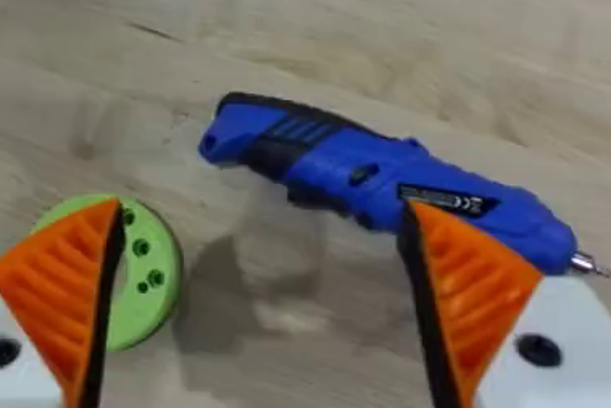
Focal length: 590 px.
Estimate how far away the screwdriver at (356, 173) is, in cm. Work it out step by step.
Actual size ~ 19.1 cm
Edges: (208, 125), (577, 244)
Apparent size = sqrt((577 - 208)**2 + (244 - 125)**2) = 388 px
Depth = focal length * actual size / apparent size = 590 * 19.1 / 388 = 29.0 cm
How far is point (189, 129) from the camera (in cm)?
35.0
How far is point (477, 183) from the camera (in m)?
0.29
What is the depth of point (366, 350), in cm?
32.0
